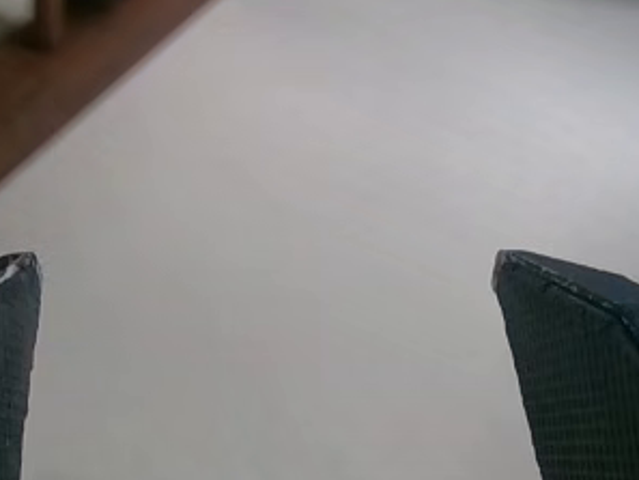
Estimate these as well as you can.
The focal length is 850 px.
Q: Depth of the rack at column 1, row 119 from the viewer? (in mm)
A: 195
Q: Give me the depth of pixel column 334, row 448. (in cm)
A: 17.5
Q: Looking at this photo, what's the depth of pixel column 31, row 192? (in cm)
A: 20.8
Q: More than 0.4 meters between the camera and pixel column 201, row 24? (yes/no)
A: no
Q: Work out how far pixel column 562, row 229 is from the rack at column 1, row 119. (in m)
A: 0.152
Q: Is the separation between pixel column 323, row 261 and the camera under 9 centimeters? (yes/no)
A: no
